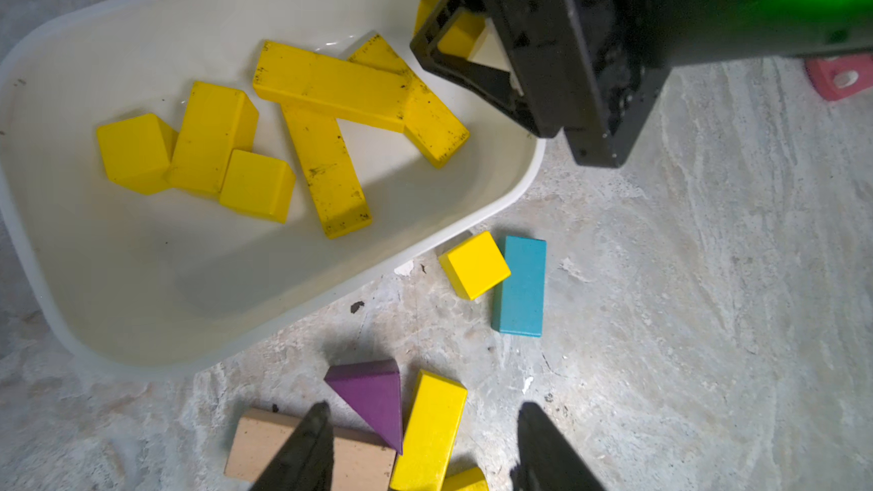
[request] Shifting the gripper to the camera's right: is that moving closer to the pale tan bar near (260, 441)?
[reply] no
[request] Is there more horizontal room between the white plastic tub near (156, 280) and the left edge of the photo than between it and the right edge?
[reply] no
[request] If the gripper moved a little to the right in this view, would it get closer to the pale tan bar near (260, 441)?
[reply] no
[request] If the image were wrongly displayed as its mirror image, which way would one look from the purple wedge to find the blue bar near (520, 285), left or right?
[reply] left
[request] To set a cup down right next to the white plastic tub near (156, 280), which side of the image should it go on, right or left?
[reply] left
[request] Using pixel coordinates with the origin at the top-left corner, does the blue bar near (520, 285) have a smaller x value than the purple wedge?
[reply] no
